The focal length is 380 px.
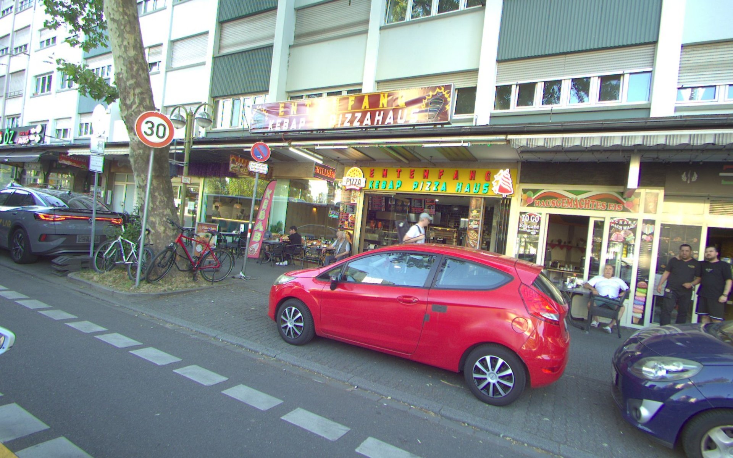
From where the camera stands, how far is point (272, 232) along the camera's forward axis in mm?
13197

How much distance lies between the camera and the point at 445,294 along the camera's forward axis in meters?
3.97

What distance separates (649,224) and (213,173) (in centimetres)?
1361

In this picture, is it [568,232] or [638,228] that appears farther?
[568,232]

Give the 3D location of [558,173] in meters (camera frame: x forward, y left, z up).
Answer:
(8.68, -4.39, 1.46)

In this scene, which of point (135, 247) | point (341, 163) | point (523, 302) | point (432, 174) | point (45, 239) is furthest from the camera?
point (341, 163)

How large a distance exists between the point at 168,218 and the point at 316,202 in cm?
573

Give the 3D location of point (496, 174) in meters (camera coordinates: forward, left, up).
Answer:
(9.30, -3.16, 1.54)

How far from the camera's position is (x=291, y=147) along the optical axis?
33.1 ft

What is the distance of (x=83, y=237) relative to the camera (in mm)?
8175

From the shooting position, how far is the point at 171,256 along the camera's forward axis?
6970 mm

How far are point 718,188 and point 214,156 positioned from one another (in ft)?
45.2

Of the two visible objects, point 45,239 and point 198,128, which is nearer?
point 45,239

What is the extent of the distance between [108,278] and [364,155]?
22.0 ft

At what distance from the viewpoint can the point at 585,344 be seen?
20.7ft

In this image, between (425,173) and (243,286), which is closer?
(243,286)

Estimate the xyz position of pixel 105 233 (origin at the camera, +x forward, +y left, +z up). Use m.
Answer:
(7.58, 5.27, 0.11)

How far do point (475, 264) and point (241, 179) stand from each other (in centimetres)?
1209

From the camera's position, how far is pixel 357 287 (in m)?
4.42

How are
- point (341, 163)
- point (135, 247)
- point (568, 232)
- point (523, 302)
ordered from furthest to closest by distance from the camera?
point (568, 232)
point (341, 163)
point (135, 247)
point (523, 302)

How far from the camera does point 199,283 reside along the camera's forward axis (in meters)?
7.51

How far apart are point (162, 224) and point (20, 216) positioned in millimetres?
3448

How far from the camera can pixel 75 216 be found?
8.02 metres
